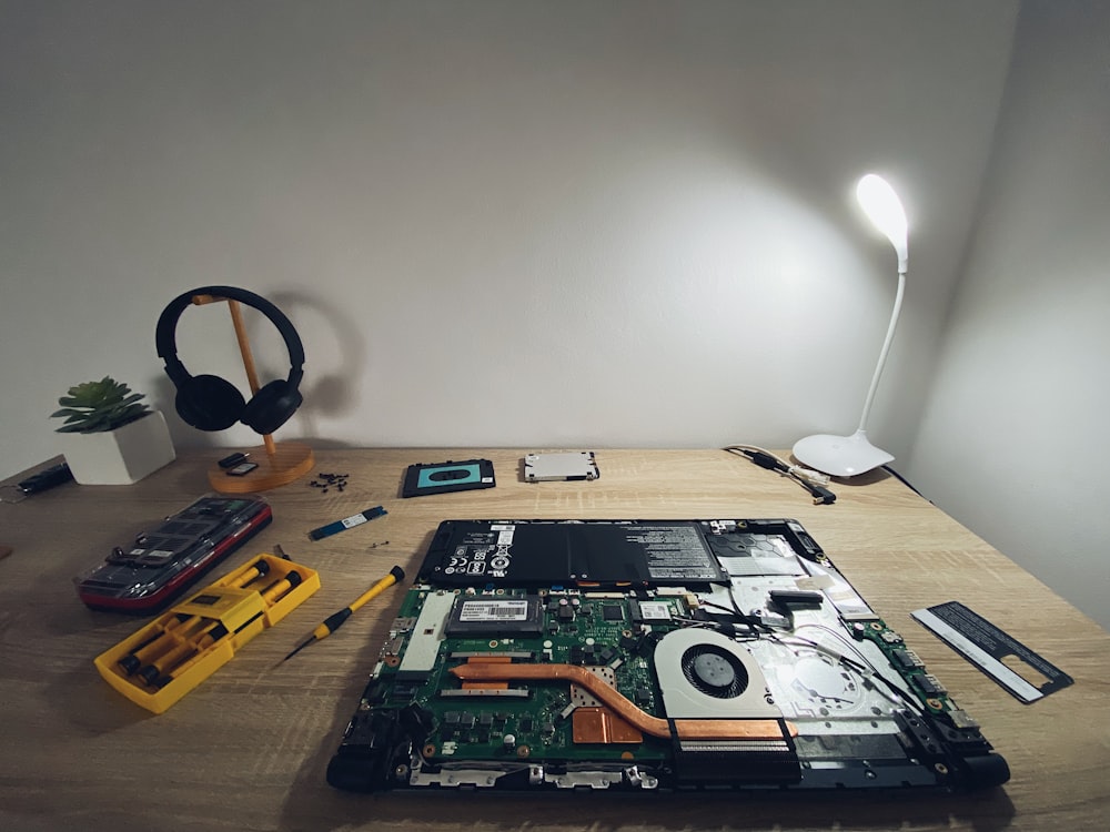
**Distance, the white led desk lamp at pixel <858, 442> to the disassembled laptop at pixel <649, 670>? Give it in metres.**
0.408 m.

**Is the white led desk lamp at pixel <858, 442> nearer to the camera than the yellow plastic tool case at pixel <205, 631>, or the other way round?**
The yellow plastic tool case.

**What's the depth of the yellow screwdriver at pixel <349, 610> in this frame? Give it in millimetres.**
455 mm.

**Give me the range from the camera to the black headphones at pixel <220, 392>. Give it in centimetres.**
60.3 cm.

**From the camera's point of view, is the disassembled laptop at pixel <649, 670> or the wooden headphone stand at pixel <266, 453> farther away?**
The wooden headphone stand.

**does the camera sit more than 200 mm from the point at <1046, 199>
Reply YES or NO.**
YES.

